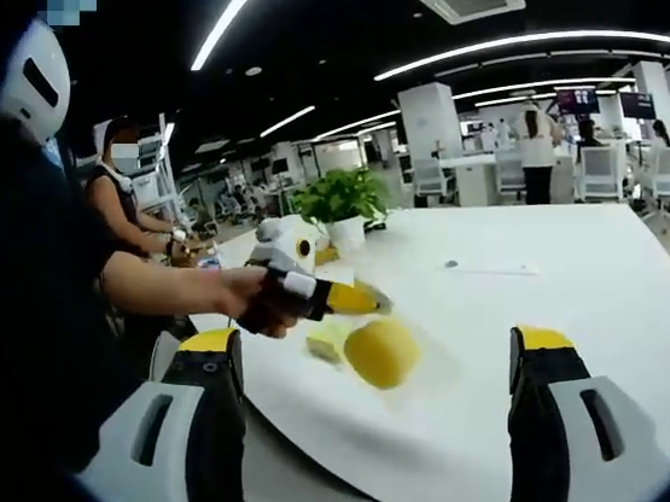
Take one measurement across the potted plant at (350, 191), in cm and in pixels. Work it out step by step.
True size ≈ 26.1 cm
Opposite edges: (324, 223), (369, 170)
Apparent size = √((369 - 324)² + (223 - 170)²) = 70 px
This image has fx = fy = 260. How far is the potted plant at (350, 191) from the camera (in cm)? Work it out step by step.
Distance from the camera = focal length · true size / apparent size = 260 · 26.1 / 70 = 96.9 cm
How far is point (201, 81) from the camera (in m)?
2.548
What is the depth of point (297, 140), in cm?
566.5
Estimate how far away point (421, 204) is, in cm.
388.2
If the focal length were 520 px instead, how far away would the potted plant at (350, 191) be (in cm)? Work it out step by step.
Distance from the camera = focal length · true size / apparent size = 520 · 26.1 / 70 = 193.9 cm
